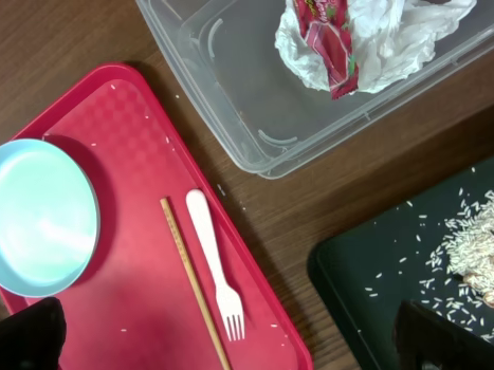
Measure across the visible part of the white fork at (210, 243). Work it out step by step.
Real span ≈ 16.5 cm
Opposite edges: (194, 189), (240, 339)
Apparent span = sqrt((240 - 194)^2 + (339 - 189)^2) = 157 px
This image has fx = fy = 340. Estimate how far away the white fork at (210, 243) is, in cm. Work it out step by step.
Depth = focal length * real span / apparent span = 340 * 16.5 / 157 = 35.7 cm
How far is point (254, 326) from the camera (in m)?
0.36
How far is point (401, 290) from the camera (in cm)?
32.4
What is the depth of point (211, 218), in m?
0.36
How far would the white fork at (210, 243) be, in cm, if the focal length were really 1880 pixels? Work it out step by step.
Depth = focal length * real span / apparent span = 1880 * 16.5 / 157 = 197.6 cm
